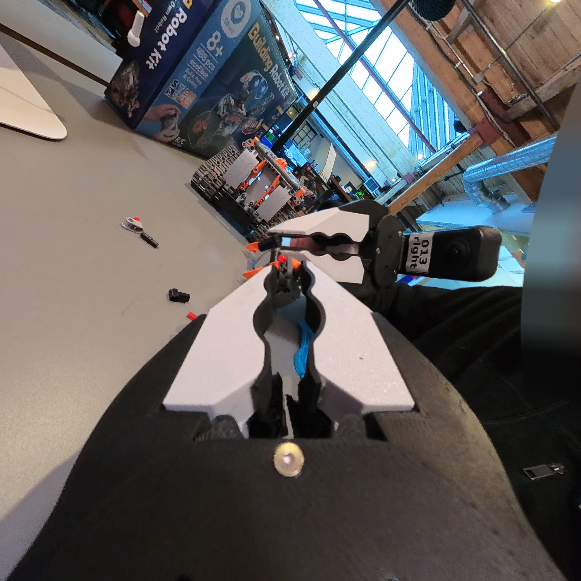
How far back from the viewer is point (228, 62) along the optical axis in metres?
0.346

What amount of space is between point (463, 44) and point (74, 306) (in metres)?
4.858

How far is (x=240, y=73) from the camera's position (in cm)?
37.8

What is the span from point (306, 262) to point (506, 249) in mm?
4982

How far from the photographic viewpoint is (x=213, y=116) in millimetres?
415

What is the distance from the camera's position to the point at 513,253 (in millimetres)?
3664

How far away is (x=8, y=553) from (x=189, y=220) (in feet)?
0.923

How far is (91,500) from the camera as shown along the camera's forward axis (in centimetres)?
4.7

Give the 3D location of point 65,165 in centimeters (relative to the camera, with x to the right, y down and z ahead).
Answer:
(-18.7, -10.3, 20.2)

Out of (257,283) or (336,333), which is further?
(257,283)

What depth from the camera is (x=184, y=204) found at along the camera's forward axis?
1.031ft

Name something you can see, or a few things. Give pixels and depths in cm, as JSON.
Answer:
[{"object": "tracked model", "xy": [251, 185], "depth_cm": 37.1}, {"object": "black connector", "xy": [178, 295], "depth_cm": 19.7}, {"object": "grey table", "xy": [78, 283], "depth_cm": 15.0}]

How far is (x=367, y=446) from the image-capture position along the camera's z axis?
0.051m

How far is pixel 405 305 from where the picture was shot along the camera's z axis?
17.44 inches

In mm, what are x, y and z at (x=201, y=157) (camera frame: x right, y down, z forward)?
(-180, -269, 493)

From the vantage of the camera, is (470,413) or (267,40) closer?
(470,413)

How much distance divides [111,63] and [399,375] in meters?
0.676

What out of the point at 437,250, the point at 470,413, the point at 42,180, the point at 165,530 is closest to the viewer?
the point at 165,530
